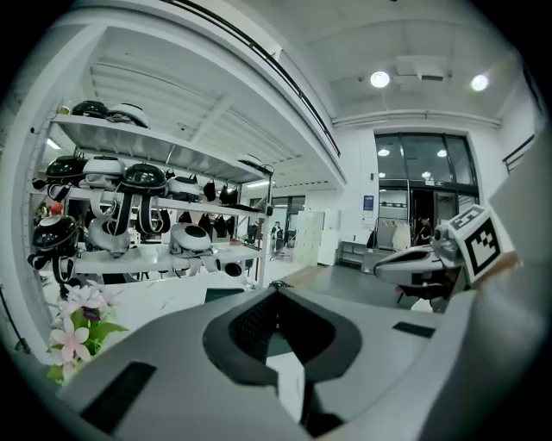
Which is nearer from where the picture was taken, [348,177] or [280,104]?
[280,104]

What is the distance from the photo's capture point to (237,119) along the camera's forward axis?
5.611 feet

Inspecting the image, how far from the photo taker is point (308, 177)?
3962 millimetres

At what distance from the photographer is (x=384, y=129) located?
3092mm

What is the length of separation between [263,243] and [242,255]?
11.99 inches

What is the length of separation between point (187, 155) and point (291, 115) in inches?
55.03

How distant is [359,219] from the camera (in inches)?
139.95

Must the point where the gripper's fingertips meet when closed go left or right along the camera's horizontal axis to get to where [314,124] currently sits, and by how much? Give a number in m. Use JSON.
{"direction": "right", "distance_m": 0.607}

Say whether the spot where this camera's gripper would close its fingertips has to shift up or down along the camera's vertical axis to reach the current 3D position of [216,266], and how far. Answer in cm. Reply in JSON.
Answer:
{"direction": "down", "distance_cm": 30.8}

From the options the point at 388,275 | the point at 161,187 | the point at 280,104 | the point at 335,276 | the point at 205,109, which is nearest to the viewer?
the point at 388,275

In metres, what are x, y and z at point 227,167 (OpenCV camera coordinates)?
(-0.477, -0.524, 1.185)

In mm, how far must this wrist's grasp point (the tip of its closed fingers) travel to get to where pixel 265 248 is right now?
1383

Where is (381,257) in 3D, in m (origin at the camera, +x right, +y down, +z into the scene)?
(2.711, 0.935, 2.750)

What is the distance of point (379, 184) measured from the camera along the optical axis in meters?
3.275

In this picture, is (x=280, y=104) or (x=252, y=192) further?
(x=252, y=192)

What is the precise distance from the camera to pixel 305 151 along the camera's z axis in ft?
6.812

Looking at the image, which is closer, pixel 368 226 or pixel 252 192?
pixel 368 226

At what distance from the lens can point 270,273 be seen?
3.050 metres

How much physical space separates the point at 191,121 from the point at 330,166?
2866mm

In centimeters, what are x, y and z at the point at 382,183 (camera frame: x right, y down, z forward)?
(336.3, -119.7, 336.6)

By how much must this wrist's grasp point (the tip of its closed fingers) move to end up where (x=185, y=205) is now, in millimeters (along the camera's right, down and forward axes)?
(-624, -159, 678)

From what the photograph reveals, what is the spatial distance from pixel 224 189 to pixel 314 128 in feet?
5.607

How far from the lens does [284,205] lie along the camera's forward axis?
5.299 m

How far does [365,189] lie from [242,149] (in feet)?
11.911

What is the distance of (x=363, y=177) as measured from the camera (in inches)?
139.14

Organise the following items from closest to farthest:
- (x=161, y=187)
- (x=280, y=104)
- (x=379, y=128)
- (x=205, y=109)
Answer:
(x=161, y=187), (x=280, y=104), (x=205, y=109), (x=379, y=128)

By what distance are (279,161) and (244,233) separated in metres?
3.653
